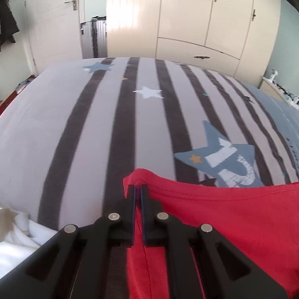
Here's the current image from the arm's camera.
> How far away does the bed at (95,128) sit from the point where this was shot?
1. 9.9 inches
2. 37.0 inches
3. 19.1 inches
1.
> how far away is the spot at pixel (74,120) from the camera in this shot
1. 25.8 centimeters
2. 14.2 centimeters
1.
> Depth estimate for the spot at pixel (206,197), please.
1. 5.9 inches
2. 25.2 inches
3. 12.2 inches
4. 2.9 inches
1.
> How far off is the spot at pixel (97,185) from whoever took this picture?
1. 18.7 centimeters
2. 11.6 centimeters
1.
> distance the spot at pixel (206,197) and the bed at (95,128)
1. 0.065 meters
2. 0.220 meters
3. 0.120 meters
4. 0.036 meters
2.
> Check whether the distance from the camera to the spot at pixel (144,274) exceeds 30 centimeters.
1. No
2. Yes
1.
